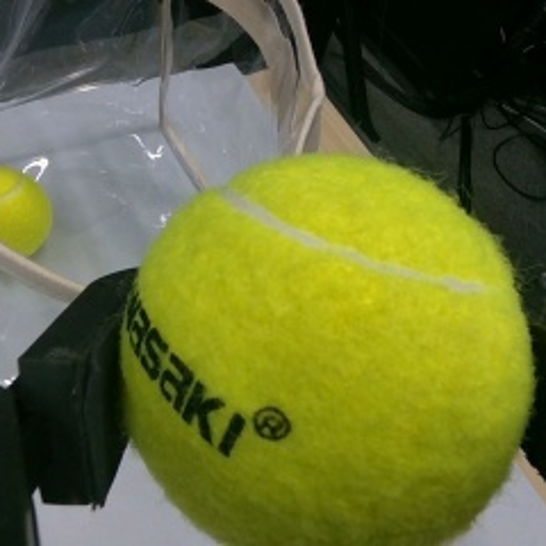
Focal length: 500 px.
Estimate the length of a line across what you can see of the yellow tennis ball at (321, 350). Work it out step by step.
Real size ≈ 5.9 cm
Edge pixels: (121, 350), (531, 350)
Size in the image = 531 - 121 = 410 px
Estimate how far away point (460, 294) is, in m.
0.06
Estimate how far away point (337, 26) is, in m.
1.38
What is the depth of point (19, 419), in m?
0.07
